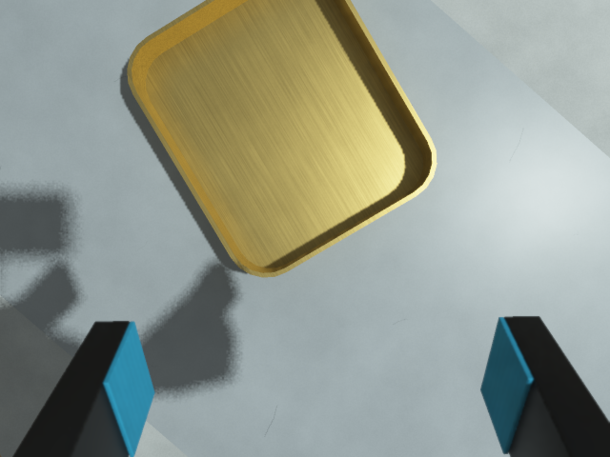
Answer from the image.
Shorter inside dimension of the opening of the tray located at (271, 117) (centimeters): 11.7
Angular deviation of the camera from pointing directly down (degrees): 3
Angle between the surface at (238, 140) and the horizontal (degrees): 0
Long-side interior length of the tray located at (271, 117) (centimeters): 13.8
